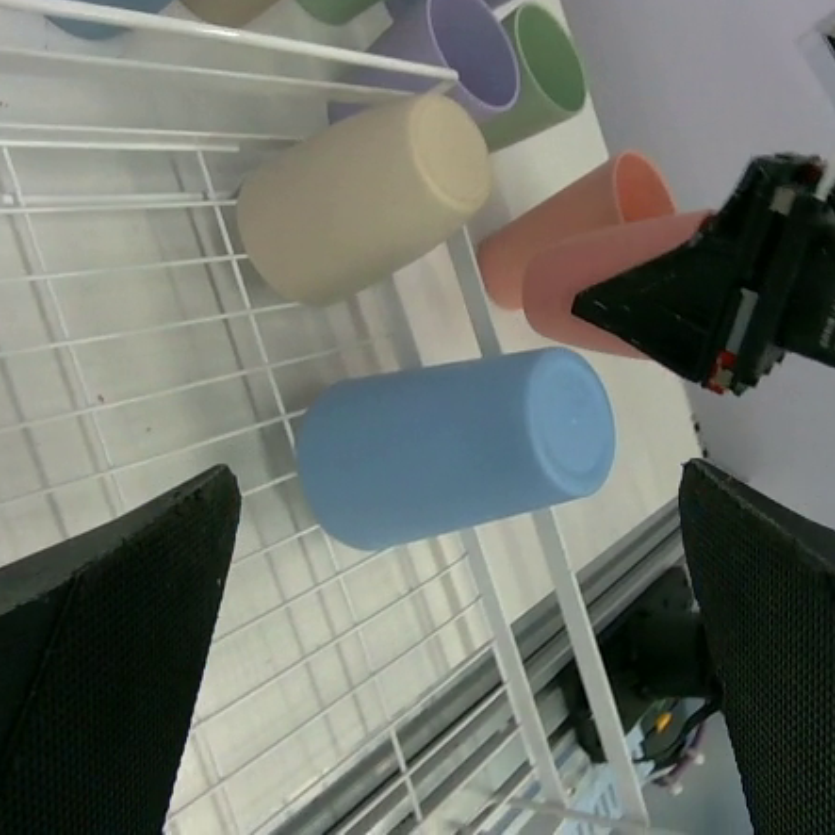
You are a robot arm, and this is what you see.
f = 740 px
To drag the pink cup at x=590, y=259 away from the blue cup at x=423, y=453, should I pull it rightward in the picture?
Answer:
Yes
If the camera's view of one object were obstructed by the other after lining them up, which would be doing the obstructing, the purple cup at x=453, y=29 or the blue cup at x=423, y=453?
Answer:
The blue cup
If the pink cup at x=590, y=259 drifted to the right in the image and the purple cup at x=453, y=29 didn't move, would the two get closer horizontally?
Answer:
No
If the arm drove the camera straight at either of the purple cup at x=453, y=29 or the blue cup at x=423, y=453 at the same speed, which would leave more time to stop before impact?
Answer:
The purple cup
